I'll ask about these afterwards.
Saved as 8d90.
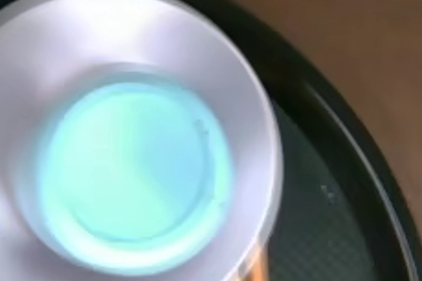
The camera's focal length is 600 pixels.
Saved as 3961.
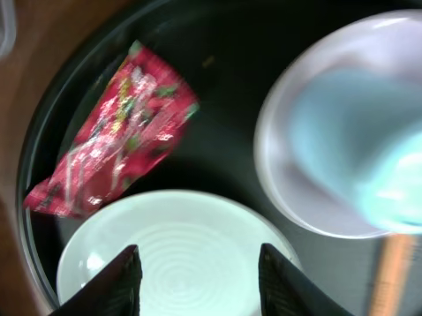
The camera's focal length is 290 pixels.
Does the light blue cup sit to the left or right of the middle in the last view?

right

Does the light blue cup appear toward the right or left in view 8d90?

left

